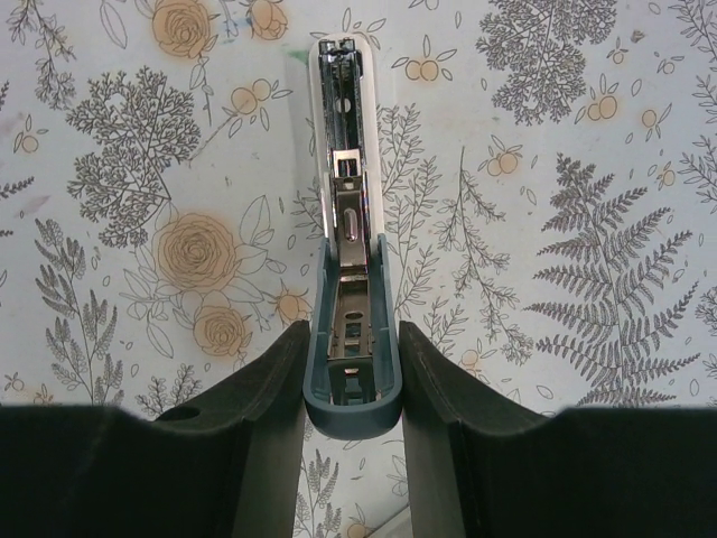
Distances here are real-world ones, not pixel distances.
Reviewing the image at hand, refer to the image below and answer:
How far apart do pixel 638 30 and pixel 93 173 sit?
27.9 cm

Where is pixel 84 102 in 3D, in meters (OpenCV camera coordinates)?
(-0.128, -0.080, 0.204)

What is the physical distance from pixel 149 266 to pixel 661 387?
29.0 centimetres

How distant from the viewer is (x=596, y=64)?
222mm

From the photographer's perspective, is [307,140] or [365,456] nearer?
[307,140]

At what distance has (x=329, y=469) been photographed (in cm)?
24.2

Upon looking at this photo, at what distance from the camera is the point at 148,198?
0.698 ft

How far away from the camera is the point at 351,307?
0.158 meters

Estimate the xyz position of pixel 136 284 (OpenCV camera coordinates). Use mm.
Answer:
(-111, 5, 218)

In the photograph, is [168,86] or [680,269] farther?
[680,269]

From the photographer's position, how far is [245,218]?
0.218 meters

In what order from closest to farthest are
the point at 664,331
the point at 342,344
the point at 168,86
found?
the point at 342,344 → the point at 168,86 → the point at 664,331

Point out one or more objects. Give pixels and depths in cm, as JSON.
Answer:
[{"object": "stapler", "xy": [350, 240], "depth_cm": 19.0}]

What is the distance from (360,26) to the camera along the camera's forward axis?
0.687ft

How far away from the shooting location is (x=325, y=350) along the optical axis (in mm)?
114

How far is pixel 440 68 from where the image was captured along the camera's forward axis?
0.707 feet

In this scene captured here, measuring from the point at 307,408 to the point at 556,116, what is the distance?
211 mm

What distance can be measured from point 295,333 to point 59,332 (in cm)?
16.2
